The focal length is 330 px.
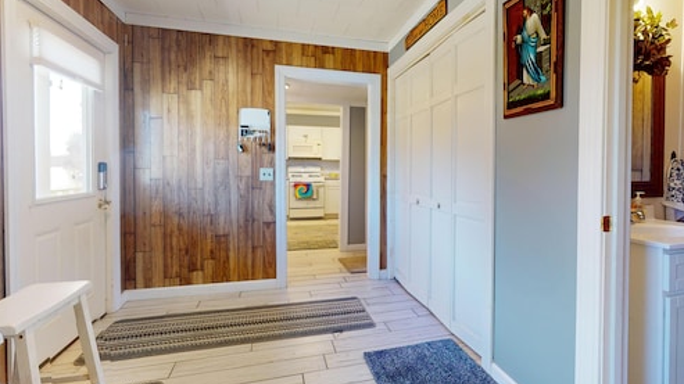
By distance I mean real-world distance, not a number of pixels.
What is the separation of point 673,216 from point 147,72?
4.12 metres

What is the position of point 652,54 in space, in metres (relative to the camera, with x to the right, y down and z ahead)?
(1.75, -0.77, 1.71)

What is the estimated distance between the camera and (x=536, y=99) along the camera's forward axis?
1.43m

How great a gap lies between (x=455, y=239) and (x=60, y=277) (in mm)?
2581

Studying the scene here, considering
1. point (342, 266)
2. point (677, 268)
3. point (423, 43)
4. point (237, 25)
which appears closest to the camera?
point (677, 268)

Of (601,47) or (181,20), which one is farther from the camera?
(181,20)

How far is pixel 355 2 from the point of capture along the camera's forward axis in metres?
2.52

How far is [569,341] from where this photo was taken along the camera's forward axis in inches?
53.1

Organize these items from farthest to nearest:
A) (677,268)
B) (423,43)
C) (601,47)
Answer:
(423,43), (677,268), (601,47)

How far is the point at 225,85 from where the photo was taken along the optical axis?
3.11 meters

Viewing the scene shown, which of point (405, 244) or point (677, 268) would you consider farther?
point (405, 244)

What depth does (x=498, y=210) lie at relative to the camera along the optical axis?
1.75 metres

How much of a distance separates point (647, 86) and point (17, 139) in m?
3.59

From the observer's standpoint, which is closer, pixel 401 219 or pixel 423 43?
pixel 423 43

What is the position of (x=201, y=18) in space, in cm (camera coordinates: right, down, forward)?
(-122, -154, 293)

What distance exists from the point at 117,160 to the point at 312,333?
2.09 meters

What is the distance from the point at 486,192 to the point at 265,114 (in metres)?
2.14

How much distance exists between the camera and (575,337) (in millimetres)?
1314

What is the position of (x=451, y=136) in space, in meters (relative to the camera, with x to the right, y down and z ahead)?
(0.79, -0.40, 2.30)

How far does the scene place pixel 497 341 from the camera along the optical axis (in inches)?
71.6

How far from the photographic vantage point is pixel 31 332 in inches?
51.8

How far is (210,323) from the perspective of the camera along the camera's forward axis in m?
2.63

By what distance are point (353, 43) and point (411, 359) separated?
2.84 metres
